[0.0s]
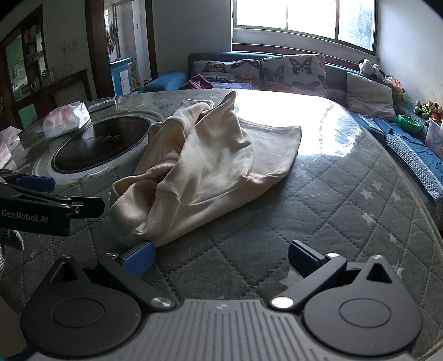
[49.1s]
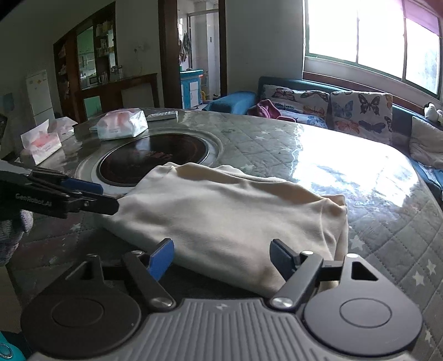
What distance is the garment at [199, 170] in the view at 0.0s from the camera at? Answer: 0.22 metres
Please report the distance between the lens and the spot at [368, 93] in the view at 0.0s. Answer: 1.50 metres
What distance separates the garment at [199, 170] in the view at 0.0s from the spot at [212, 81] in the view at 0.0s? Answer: 1.69 metres
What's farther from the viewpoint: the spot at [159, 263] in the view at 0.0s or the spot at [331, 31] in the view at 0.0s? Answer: the spot at [331, 31] in the view at 0.0s
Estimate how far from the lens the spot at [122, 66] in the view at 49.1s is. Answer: 2.17 metres
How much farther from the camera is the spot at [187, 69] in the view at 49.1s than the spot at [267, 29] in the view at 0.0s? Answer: 1.34 metres
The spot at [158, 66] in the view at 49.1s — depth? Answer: 2.18 metres
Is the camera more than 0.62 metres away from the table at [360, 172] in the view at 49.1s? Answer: no
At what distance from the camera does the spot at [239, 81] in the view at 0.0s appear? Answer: 1.66 metres
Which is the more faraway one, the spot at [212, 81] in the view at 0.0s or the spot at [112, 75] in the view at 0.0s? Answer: the spot at [112, 75] in the view at 0.0s
